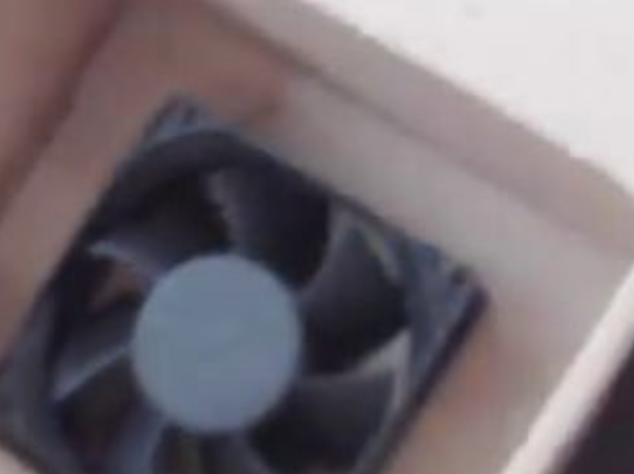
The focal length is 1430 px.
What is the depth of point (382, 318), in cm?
34.1
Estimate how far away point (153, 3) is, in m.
0.386
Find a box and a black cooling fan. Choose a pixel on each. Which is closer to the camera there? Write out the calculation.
Box: at (398, 55), depth ~ 28.4 cm
Black cooling fan: at (233, 346), depth ~ 33.1 cm
Depths: 28.4 < 33.1
Answer: box
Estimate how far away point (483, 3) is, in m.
0.277
